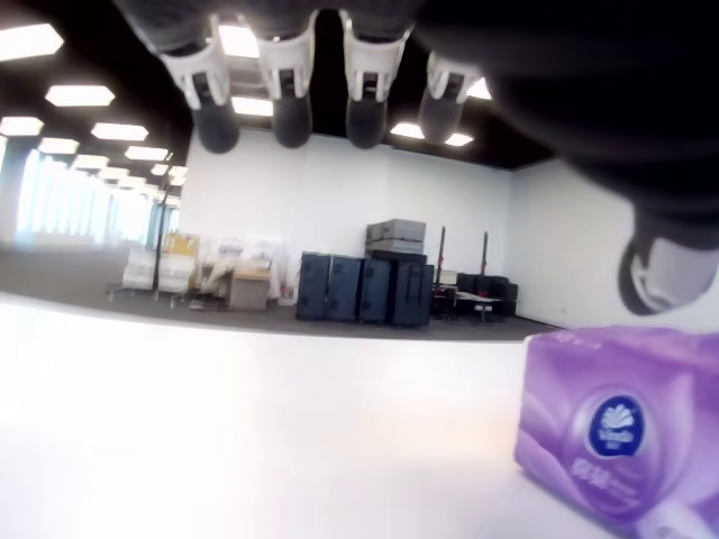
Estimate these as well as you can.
What's the range from the camera to the spot at <645, 520> in mm? Format: JSON
Answer: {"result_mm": 103}
